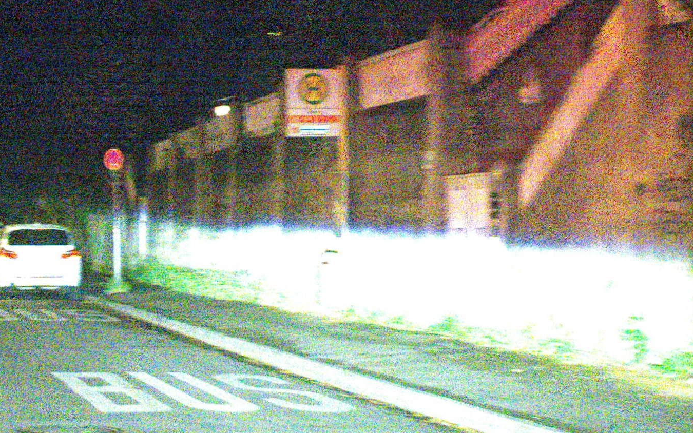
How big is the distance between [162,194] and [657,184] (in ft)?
96.9

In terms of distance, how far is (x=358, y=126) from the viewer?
77.9 ft

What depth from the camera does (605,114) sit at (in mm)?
16672

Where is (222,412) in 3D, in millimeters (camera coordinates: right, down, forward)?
(-982, 1538, 13864)

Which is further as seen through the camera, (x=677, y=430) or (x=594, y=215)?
(x=594, y=215)

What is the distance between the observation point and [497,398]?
45.4ft

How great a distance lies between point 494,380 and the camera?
49.7 ft

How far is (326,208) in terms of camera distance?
85.8ft

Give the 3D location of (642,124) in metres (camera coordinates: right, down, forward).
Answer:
(2.67, -0.83, 15.97)

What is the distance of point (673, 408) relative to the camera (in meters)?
12.8

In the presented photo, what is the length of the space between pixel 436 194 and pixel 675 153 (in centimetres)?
621

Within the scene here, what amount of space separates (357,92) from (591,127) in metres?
6.90

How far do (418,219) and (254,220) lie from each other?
9592mm

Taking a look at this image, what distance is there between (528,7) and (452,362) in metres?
5.77

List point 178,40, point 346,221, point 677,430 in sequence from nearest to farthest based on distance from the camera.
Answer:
point 677,430 → point 346,221 → point 178,40

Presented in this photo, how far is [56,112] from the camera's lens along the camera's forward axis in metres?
54.5

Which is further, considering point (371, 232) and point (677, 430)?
point (371, 232)

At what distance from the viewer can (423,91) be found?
22295 millimetres

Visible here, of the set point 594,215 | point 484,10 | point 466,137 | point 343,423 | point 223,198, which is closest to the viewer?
point 343,423

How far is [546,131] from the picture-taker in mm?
20980

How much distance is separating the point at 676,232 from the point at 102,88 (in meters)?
40.0

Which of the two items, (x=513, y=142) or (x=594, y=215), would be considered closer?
(x=594, y=215)

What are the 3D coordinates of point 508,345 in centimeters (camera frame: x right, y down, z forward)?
(164, 130, 1783)
